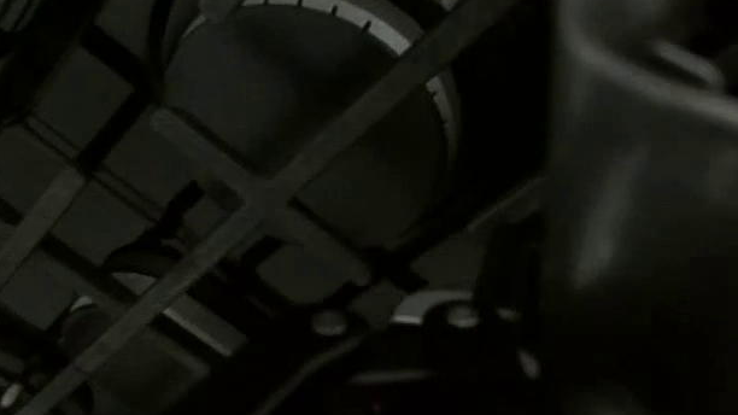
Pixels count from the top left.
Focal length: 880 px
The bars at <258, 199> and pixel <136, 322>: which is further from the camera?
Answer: Pixel <136, 322>
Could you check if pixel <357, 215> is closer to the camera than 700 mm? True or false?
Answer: True
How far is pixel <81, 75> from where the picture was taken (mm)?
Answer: 358 mm
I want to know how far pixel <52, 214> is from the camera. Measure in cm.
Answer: 31.9 cm
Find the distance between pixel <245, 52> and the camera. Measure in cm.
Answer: 29.9 cm
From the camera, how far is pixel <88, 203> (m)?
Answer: 0.398 m
